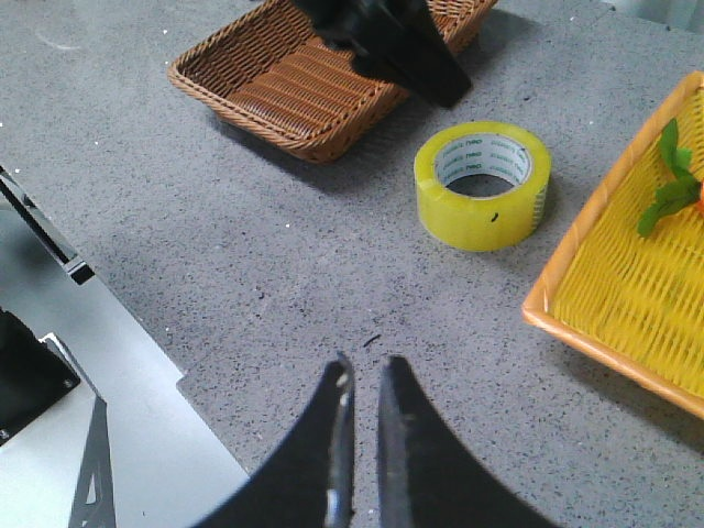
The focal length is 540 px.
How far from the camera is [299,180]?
548 millimetres

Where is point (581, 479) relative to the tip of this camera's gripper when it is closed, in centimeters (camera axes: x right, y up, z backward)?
(13.9, -10.9, -21.9)

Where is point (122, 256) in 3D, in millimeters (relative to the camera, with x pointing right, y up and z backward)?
(-226, -4, -523)

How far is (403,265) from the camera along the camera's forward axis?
0.462m

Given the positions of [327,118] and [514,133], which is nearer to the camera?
[514,133]

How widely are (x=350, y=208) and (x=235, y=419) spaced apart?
0.714ft

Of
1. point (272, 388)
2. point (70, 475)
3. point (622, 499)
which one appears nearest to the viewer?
point (622, 499)

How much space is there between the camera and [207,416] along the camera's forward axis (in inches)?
15.95

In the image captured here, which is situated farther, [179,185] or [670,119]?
[179,185]

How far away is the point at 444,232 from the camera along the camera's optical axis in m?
0.461

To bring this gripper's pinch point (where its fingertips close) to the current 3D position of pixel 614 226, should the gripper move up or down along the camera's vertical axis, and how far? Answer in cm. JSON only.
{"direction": "up", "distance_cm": 5.1}

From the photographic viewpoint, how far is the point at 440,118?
57.3 centimetres

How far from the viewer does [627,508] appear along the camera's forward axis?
323 millimetres

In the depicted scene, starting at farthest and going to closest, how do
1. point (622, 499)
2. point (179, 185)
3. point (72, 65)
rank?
point (72, 65), point (179, 185), point (622, 499)

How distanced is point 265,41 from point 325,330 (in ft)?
1.319

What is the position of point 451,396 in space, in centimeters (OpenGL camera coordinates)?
(6.7, -10.2, -38.3)

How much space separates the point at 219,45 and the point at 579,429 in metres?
0.539

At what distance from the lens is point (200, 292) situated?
480mm

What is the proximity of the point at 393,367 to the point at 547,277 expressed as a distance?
0.268 m

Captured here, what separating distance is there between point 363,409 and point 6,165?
545 millimetres

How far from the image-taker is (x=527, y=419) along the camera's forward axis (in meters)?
0.364

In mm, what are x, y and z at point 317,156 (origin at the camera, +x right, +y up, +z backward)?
(-38, 93, -523)

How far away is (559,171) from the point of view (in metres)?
0.499

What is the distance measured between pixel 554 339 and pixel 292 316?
8.12 inches

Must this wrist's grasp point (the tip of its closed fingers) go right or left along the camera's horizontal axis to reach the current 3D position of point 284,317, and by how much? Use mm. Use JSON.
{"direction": "left", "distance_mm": 61}

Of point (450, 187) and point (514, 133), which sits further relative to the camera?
point (450, 187)

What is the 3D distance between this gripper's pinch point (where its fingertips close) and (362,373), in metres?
0.295
